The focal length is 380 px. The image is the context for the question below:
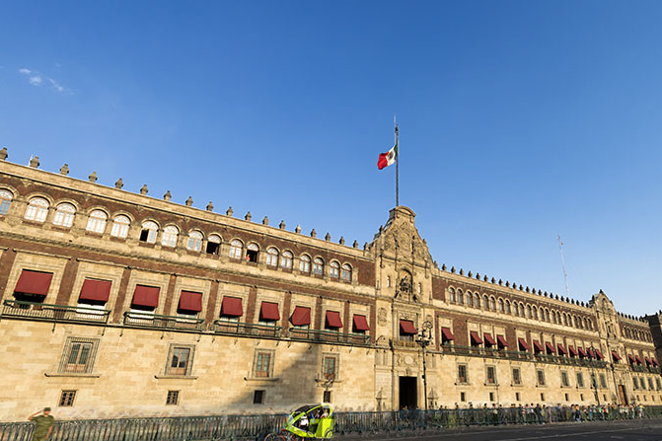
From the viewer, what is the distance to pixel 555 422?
118 feet

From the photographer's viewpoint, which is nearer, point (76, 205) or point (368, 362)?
point (76, 205)

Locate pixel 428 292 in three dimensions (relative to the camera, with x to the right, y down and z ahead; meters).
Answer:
(10.28, 7.63, 39.08)

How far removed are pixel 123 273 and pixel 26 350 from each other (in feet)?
21.4

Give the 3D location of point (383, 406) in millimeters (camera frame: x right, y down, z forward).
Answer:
(4556, 16233, 32066)

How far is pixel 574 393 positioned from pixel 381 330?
3183cm

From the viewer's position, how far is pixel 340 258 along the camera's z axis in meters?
35.0

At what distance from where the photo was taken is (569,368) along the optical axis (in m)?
48.2

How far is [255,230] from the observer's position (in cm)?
3135

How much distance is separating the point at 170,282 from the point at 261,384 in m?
10.00

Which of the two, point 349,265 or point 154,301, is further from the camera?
point 349,265

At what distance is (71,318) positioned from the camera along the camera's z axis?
913 inches

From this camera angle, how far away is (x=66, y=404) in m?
21.8

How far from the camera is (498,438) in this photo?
74.8ft

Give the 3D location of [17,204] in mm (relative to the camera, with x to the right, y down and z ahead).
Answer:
(-19600, -940, 23822)

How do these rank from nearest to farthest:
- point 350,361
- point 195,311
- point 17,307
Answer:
1. point 17,307
2. point 195,311
3. point 350,361

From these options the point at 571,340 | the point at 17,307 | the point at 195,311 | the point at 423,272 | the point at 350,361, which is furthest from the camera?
the point at 571,340

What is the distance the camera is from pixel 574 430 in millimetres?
28999

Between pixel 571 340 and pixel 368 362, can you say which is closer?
pixel 368 362

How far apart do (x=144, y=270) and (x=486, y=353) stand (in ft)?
116

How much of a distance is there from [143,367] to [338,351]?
1488 centimetres

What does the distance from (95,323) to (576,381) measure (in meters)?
55.2

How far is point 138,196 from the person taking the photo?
90.7ft
